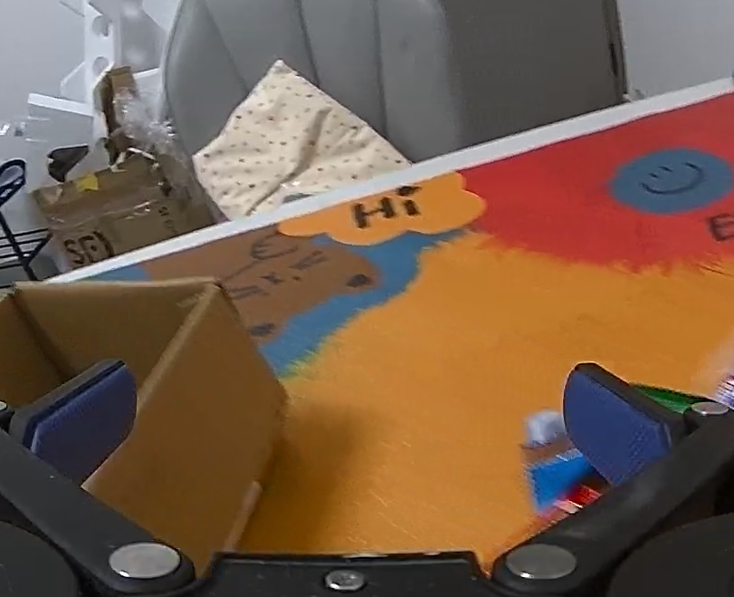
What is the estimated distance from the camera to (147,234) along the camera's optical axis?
184.5 centimetres

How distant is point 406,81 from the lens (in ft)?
3.36

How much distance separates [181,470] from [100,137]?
68.41 inches

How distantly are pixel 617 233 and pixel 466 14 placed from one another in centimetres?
166.9

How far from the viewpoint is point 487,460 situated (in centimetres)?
32.0

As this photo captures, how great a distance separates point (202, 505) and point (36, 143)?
67.87 inches

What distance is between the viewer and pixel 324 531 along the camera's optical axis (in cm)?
30.9

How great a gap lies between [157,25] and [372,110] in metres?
1.00

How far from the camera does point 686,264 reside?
38.5 cm

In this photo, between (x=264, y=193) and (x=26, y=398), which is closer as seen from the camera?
(x=26, y=398)

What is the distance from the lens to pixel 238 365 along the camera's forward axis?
1.006ft

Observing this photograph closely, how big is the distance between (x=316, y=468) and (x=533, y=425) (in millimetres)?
114

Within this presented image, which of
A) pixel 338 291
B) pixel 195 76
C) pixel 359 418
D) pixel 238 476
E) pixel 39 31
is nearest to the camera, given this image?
pixel 238 476

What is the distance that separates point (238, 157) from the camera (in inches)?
41.51

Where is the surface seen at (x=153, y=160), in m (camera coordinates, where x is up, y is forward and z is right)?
(0.365, 1.752, -0.581)

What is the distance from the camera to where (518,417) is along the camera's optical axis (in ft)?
1.10

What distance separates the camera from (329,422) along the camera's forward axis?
14.49 inches

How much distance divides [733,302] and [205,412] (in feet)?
0.94

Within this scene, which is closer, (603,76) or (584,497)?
(584,497)

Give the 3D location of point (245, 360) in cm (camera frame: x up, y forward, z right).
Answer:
(-2.9, 31.2, -5.6)

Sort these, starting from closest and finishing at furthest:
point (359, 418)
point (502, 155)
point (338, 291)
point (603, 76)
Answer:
point (359, 418)
point (338, 291)
point (502, 155)
point (603, 76)

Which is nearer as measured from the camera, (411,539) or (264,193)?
(411,539)

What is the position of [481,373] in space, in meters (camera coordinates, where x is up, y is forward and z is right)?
(-0.042, 0.368, 0.063)
